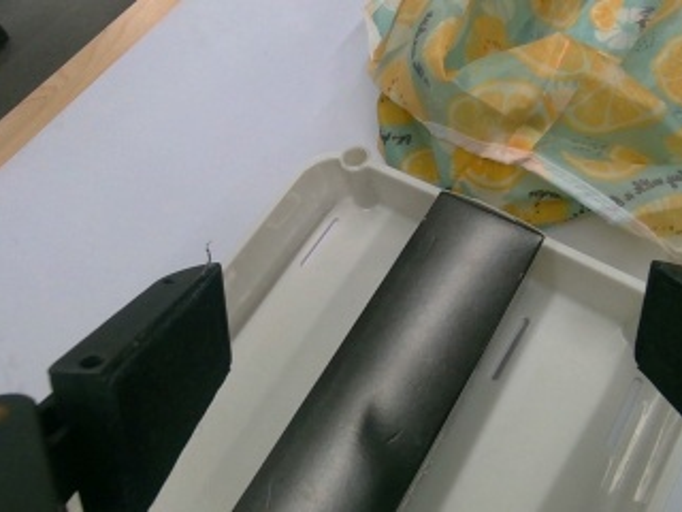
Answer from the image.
Checking: how far is the surface at x=154, y=466 from my camera right now? Somewhere near 7.3 centimetres.
Locate the white tray and estimate the distance from the camera (centimetres). x=297, y=240, 26.5 centimetres
Point to a black bar. x=410, y=363
Guess how far the surface at x=320, y=350 is from the lens. It's roughly 23.9 centimetres from the lens.
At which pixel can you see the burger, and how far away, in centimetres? I'd need a view that shows the burger, and this one doesn't.
